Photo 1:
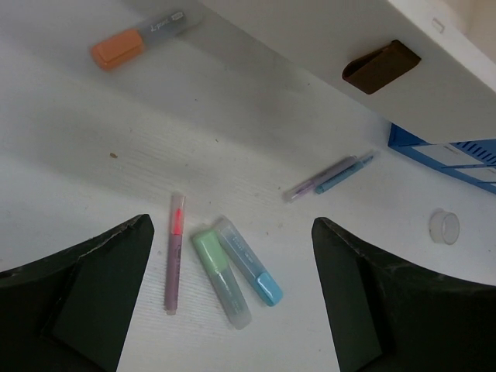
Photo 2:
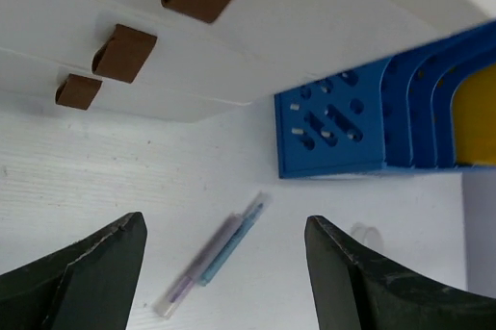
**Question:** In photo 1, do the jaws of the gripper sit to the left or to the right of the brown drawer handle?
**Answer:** left

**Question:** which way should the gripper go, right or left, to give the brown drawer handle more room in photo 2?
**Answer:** right

